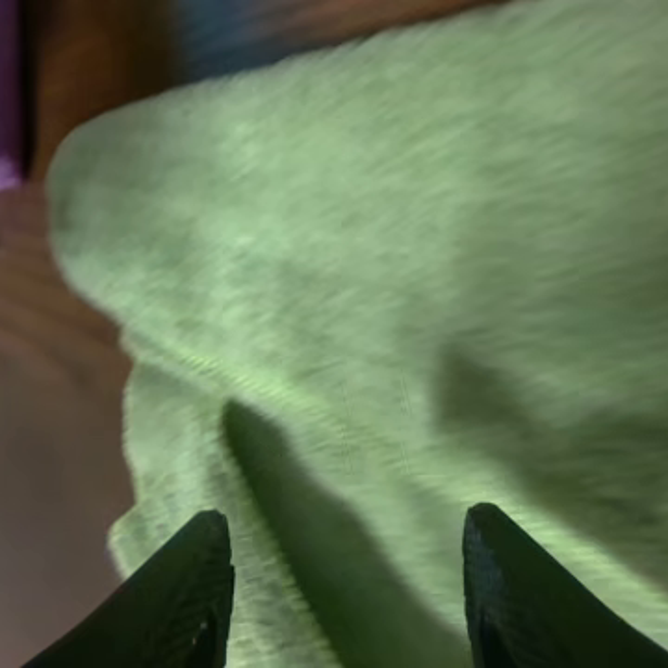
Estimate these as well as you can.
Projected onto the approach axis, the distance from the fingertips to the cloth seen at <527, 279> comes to 2.7 cm.
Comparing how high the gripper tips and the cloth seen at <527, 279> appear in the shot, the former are lower.
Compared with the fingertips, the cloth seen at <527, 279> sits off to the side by 3.3 cm right.
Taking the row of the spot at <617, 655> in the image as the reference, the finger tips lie above it.
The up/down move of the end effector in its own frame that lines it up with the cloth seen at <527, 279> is 3.6 cm up.
